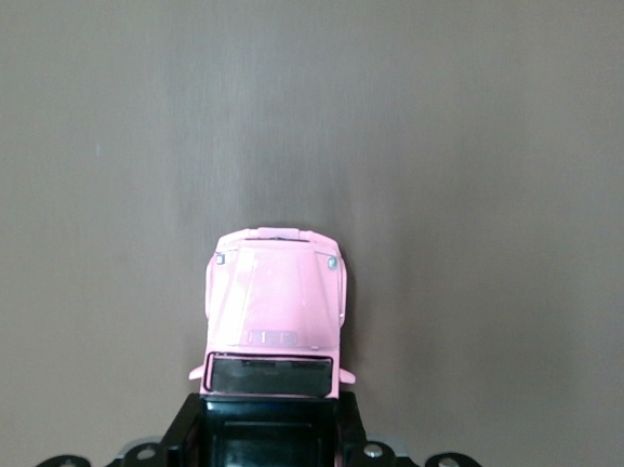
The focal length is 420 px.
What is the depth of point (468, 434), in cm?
17.1
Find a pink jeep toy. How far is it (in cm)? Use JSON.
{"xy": [275, 299], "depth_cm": 14.0}
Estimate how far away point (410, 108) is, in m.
0.16
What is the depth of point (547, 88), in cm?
15.9
